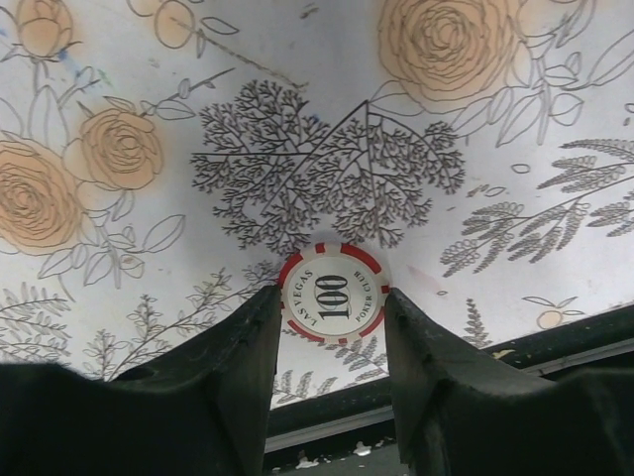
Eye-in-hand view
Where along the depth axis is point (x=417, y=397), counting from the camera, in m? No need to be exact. 0.09 metres.
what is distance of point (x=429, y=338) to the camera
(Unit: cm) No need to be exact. 9 centimetres.
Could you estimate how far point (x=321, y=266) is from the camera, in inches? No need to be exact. 6 inches.
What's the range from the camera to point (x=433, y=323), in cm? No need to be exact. 11 centimetres.
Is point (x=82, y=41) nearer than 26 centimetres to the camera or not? Yes.
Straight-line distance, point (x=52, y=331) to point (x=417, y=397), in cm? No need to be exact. 15 centimetres.
